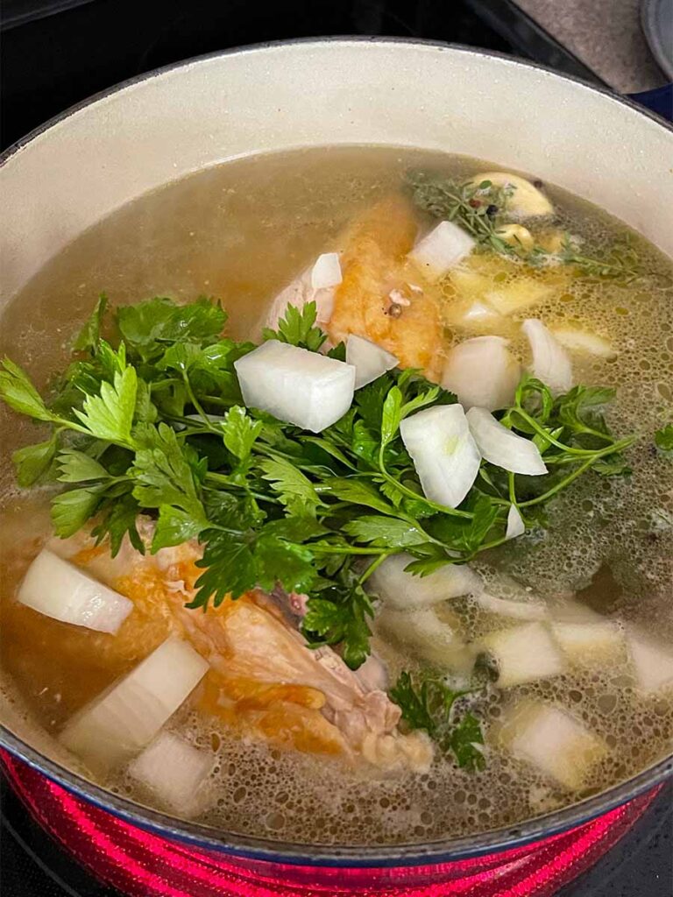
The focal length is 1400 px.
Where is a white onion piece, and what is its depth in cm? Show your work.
Location: (135, 707)
Edge pixels: (79, 755), (195, 651)
Apparent span = sqrt((195 - 79)**2 + (755 - 651)**2) = 156 px
Physical span ~ 5.1 cm
Depth = focal length * physical span / apparent span = 1400 * 5.1 / 156 = 45.8 cm
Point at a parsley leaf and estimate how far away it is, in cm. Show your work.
Location: (341, 619)
Edge pixels: (341, 574), (350, 668)
Apparent span = sqrt((350 - 341)**2 + (668 - 574)**2) = 94 px
Physical span ~ 3.0 cm
Depth = focal length * physical span / apparent span = 1400 * 3.0 / 94 = 44.7 cm
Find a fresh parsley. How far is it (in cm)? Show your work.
Location: (440, 716)
Edge pixels: (400, 674), (485, 765)
Apparent span = sqrt((485 - 400)**2 + (765 - 674)**2) = 125 px
Physical span ~ 4.0 cm
Depth = focal length * physical span / apparent span = 1400 * 4.0 / 125 = 44.8 cm
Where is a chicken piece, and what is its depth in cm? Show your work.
Location: (239, 658)
Edge pixels: (49, 547), (430, 758)
Apparent span = sqrt((430 - 49)**2 + (758 - 547)**2) = 436 px
Physical span ~ 14.3 cm
Depth = focal length * physical span / apparent span = 1400 * 14.3 / 436 = 45.9 cm
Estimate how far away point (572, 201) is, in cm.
62.2
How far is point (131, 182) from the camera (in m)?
0.605
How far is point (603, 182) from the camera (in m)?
0.609
